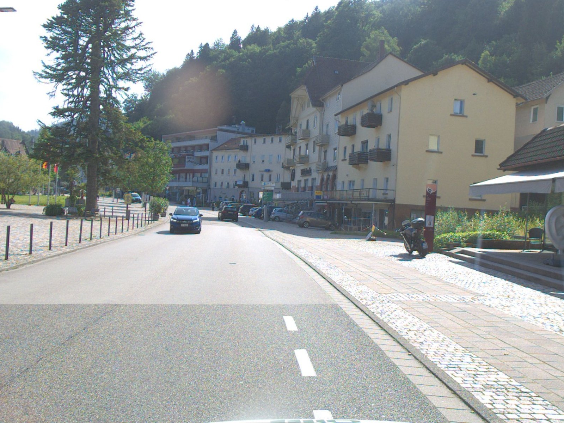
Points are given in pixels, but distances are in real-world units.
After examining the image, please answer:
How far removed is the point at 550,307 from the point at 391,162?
1600 inches

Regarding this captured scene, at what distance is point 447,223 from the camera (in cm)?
3240

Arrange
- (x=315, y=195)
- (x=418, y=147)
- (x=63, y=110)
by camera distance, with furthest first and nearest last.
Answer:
1. (x=315, y=195)
2. (x=418, y=147)
3. (x=63, y=110)

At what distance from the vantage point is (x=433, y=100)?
162 ft

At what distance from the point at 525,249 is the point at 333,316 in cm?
1564

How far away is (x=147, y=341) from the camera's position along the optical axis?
6626 mm

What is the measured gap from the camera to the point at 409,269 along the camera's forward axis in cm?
1560

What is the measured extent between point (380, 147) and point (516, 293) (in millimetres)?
41859

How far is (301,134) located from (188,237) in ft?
162

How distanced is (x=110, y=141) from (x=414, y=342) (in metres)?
39.6

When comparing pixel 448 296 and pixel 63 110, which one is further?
pixel 63 110

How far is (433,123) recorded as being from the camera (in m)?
49.5

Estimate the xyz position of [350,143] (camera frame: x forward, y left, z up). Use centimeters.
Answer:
(6132, -744, 703)

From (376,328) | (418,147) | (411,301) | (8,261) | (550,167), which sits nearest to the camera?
(376,328)

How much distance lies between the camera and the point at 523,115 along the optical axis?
58.2 meters

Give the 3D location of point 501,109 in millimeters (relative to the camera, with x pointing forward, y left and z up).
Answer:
(50421, -19546, 8642)

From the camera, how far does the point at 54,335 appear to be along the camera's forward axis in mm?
6941

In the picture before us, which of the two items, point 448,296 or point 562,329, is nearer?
point 562,329

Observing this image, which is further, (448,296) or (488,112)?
(488,112)

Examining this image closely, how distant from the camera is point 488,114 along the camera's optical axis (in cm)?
5061

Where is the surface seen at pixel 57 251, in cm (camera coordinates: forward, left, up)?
(1868, 735, -125)

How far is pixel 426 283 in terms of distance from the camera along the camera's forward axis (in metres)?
12.7

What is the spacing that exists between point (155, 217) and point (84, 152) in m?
8.49
